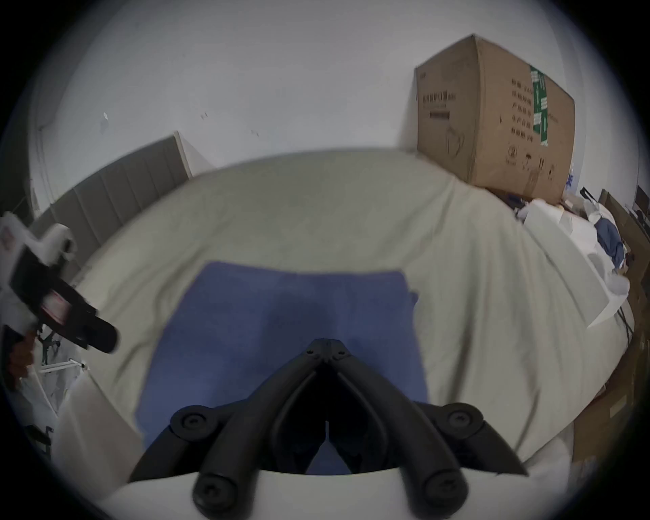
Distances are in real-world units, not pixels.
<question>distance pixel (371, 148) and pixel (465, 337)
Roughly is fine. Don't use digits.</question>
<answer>One hundred centimetres.</answer>
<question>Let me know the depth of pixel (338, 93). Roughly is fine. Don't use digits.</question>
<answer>Seventy-six centimetres.</answer>
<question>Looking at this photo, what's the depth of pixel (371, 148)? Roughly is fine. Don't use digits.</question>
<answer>Eighty-eight centimetres.</answer>
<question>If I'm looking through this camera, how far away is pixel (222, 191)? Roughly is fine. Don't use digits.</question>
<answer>Fifty-six centimetres.</answer>
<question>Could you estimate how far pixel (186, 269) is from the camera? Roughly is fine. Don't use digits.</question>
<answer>Twenty-six centimetres.</answer>
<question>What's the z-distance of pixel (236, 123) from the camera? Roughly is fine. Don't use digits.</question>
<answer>Eighty-nine centimetres.</answer>
